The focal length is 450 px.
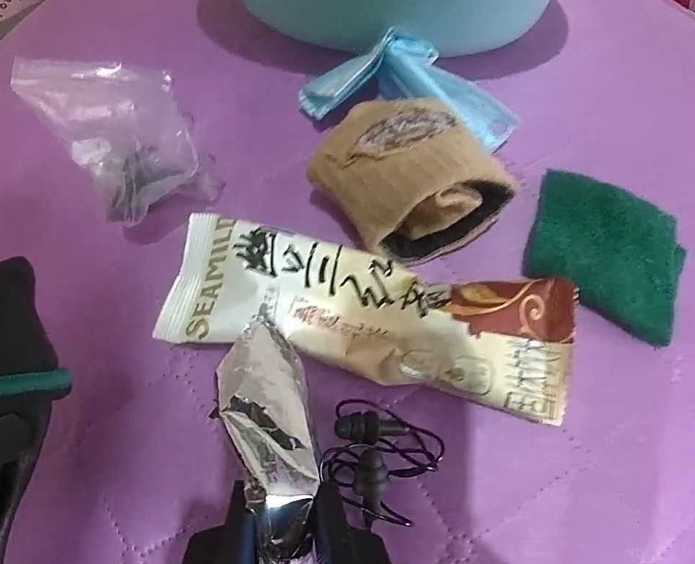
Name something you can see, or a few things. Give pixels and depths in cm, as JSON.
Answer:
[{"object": "crumpled silver foil wrapper", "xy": [269, 414], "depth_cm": 11.1}]

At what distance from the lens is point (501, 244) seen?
0.198 metres

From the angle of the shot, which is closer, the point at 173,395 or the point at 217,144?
the point at 173,395

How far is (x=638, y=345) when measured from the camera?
17.2 centimetres

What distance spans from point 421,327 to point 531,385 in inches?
1.90

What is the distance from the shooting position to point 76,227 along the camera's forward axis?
7.89 inches

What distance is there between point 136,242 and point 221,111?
9.0 centimetres

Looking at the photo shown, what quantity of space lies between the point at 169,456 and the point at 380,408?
90mm

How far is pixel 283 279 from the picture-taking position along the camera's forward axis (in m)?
0.172

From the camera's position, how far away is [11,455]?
0.294 feet

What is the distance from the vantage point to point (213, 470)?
0.527 ft

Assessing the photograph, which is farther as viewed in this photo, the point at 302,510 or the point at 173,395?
the point at 173,395

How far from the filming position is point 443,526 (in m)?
0.149

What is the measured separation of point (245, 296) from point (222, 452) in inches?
2.50

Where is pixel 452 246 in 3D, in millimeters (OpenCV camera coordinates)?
(47, -17, 195)

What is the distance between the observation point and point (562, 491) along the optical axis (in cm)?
15.0

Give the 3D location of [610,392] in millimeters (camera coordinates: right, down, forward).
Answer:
(115, 40, 165)

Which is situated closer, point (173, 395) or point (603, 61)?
point (173, 395)
